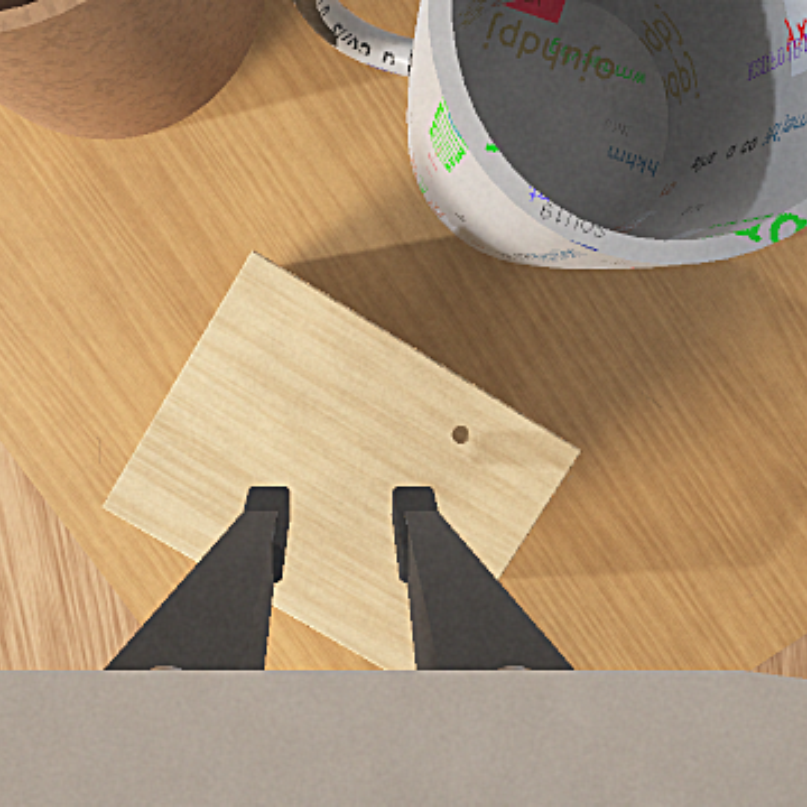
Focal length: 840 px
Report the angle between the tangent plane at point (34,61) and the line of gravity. 0°
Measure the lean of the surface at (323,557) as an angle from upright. 90°
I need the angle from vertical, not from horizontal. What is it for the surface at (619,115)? 90°
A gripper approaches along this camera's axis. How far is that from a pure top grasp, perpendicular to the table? 8°
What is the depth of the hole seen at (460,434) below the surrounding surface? 0.3 centimetres
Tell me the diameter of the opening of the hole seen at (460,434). 0.4 centimetres
